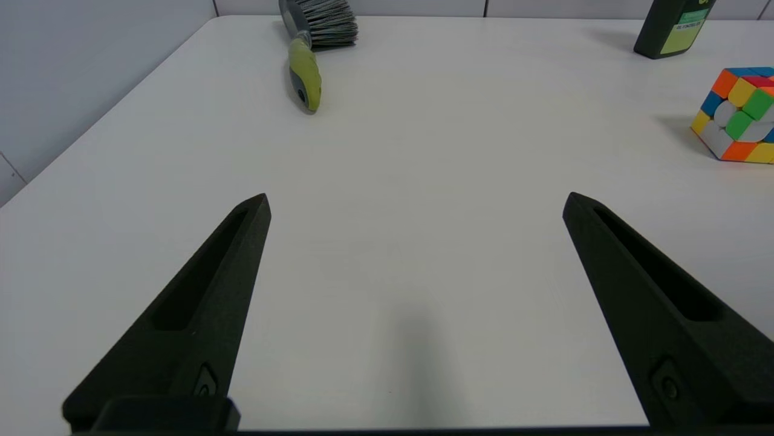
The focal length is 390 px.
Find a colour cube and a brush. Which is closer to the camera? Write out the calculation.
Colour cube: at (732, 126), depth ~ 30.6 cm
Brush: at (321, 25), depth ~ 47.4 cm
Depths: 30.6 < 47.4
Closer to the camera: colour cube
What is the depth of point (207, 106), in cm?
38.4
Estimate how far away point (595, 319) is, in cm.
20.6
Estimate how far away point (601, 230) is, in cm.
9.9
